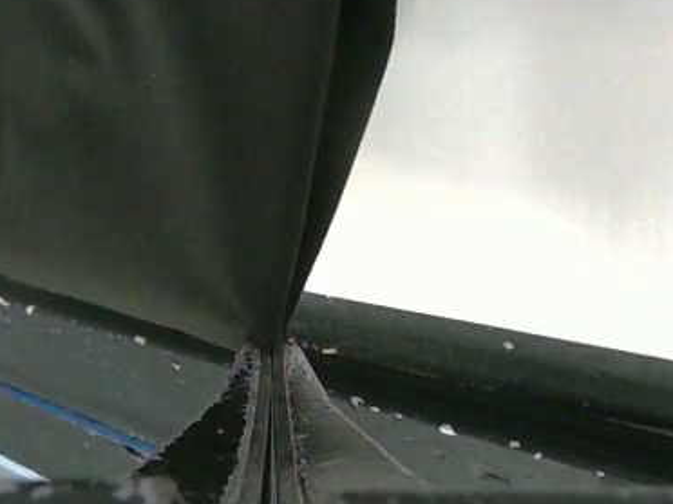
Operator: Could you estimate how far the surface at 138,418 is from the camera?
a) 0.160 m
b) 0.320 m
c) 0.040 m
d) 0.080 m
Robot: b
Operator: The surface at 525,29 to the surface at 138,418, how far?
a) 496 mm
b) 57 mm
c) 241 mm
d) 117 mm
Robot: c
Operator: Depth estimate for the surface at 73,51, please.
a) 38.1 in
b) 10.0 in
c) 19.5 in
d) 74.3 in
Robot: b
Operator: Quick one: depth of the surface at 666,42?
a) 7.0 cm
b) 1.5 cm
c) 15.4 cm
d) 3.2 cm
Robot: c
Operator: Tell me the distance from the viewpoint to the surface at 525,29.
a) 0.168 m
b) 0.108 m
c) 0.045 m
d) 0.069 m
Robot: a
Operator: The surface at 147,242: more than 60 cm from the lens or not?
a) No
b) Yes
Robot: a
